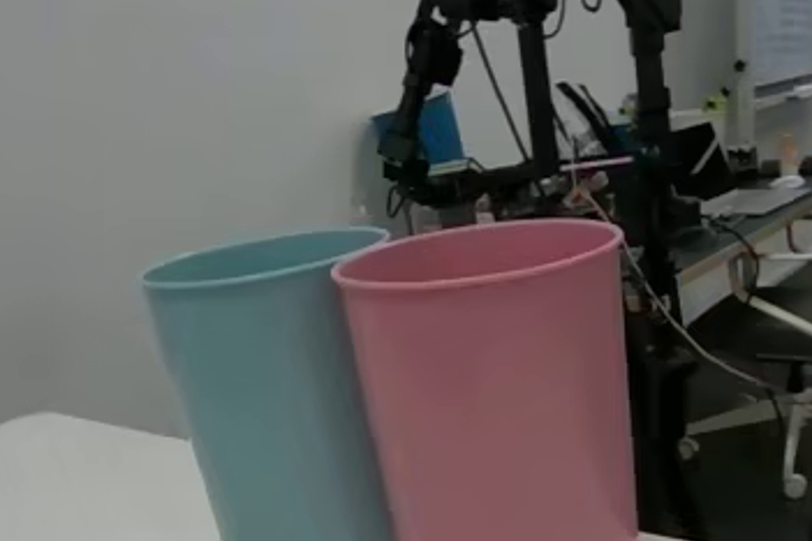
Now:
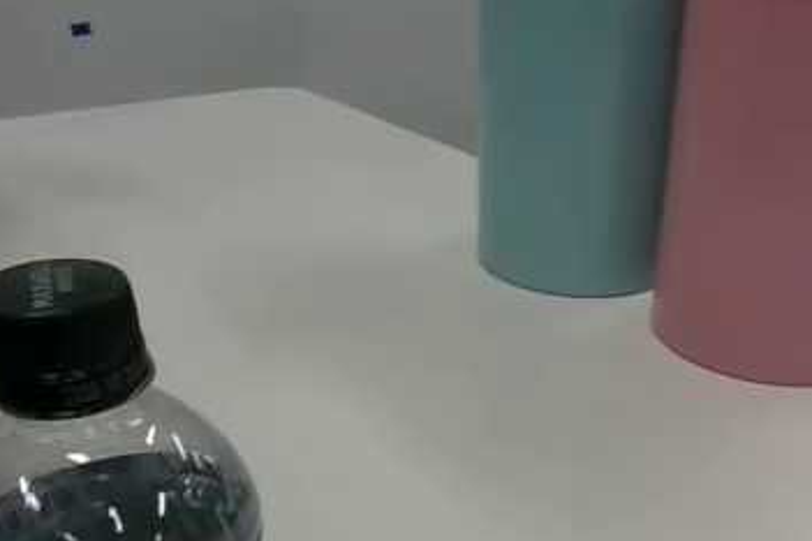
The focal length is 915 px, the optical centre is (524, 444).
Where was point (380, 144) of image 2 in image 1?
[133, 459]
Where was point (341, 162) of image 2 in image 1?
[90, 493]
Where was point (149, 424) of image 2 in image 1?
out of view
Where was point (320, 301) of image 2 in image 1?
out of view
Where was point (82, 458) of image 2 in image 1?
out of view
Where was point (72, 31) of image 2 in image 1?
out of view
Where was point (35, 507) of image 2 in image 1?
out of view
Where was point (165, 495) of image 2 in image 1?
out of view
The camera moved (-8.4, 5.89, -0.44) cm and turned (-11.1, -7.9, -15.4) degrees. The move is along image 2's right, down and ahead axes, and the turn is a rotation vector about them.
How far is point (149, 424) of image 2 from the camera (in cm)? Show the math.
Match in image 1: out of view, so can't triangulate
Depth ≈ 19.3 cm
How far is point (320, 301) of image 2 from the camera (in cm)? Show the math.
Match in image 1: out of view, so can't triangulate
Depth ≈ 60.6 cm
